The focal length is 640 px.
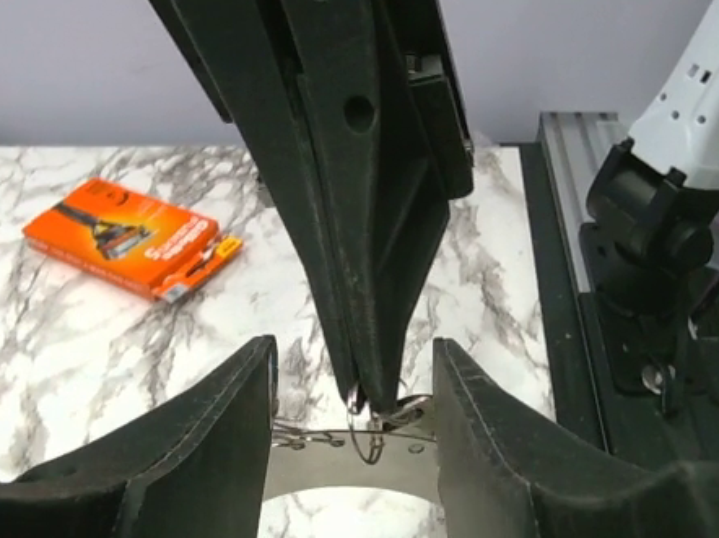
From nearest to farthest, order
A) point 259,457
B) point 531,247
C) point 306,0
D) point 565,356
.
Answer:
point 259,457, point 306,0, point 565,356, point 531,247

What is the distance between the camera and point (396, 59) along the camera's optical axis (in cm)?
17.2

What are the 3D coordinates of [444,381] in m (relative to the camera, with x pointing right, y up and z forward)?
(0.016, -0.021, 0.119)

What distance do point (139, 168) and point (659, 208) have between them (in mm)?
573

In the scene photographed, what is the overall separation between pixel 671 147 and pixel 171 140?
0.622 m

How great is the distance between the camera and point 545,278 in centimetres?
58.3

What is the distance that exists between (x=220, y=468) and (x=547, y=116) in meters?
0.755

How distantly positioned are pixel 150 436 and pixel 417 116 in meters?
0.131

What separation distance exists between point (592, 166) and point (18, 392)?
608 millimetres

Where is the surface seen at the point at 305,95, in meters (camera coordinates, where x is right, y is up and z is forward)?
(-0.014, 0.045, 0.166)

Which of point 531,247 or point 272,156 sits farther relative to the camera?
point 531,247

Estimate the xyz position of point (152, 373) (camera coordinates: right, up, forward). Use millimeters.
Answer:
(-171, -86, 531)

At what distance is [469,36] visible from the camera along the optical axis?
2.336 ft

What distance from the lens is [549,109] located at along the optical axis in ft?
2.514

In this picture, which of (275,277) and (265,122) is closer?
(265,122)

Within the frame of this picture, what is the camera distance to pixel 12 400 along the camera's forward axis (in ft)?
1.707

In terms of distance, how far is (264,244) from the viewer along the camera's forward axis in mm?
641

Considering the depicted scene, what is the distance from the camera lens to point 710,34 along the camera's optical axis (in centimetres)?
40.2

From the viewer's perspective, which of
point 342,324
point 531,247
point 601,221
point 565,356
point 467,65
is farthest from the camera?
point 467,65

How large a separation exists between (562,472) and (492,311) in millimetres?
492

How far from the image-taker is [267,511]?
43.7 cm

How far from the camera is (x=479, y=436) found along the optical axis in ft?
0.289

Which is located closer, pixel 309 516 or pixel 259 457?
pixel 259 457
